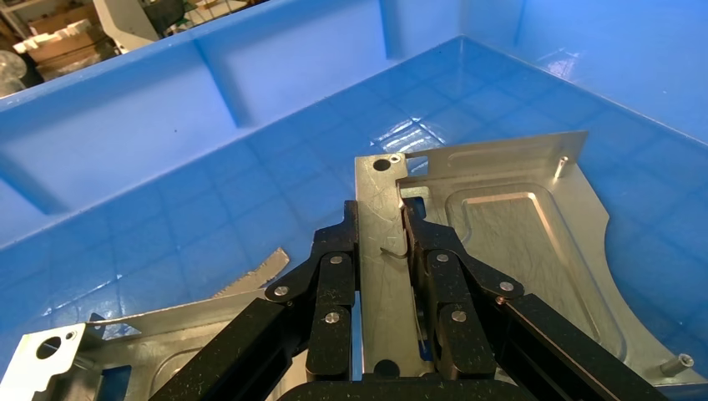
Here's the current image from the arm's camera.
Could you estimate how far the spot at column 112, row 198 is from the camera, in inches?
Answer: about 15.2 inches
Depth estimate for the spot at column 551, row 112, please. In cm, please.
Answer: about 36.3 centimeters
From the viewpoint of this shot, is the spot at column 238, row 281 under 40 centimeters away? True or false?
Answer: true
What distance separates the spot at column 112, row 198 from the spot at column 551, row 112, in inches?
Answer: about 18.3 inches
